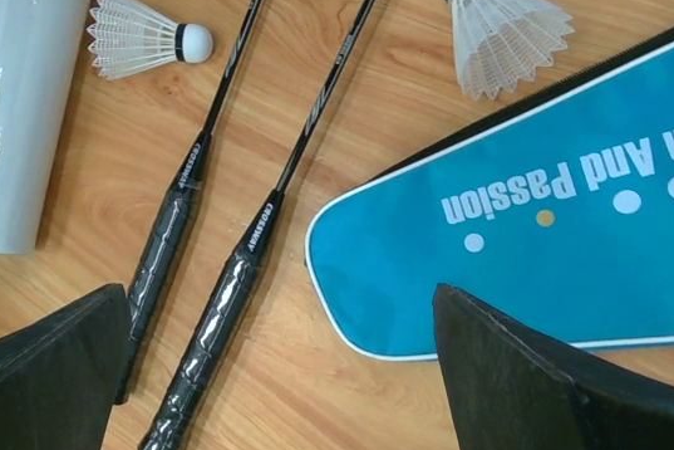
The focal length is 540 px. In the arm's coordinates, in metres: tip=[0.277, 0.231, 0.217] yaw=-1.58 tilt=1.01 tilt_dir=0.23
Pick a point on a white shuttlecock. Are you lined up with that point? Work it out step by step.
White shuttlecock: at (510, 27)
Spot straight below the gripper: (383, 287)
Gap right in the picture ≈ 0.075 m
Gap up in the picture ≈ 0.132 m
Picture right, in the arm's axes = (cos(yaw), sin(yaw)) = (cos(-1.58), sin(-1.58)) = (-0.009, -1.000)
Picture up, in the arm's axes = (-sin(yaw), cos(yaw)) = (1.000, -0.009)
Move = gap right * picture right + gap up * picture up = 0.075 * (-0.009, -1.000) + 0.132 * (1.000, -0.009) = (0.131, -0.076) m
Target = tip + move = (0.277, 0.231) + (0.131, -0.076) = (0.408, 0.155) m
Distance to move = sqrt(0.131^2 + (-0.076)^2) = 0.151 m
Lined up (within 0.02 m)? 0.151 >= 0.02, so no
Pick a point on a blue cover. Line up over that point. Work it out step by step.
Blue cover: at (616, 215)
Spot straight below the gripper: (383, 287)
Gap right in the picture ≈ 0.123 m
Gap up in the picture ≈ 0.036 m
Picture right, in the arm's axes = (cos(yaw), sin(yaw)) = (cos(-1.58), sin(-1.58)) = (-0.009, -1.000)
Picture up, in the arm's axes = (-sin(yaw), cos(yaw)) = (1.000, -0.009)
Move = gap right * picture right + gap up * picture up = 0.123 * (-0.009, -1.000) + 0.036 * (1.000, -0.009) = (0.035, -0.123) m
Target = tip + move = (0.277, 0.231) + (0.035, -0.123) = (0.312, 0.108) m
Distance to move = sqrt(0.035^2 + (-0.123)^2) = 0.128 m
Already lined up (within 0.02 m)? 0.128 >= 0.02, so no
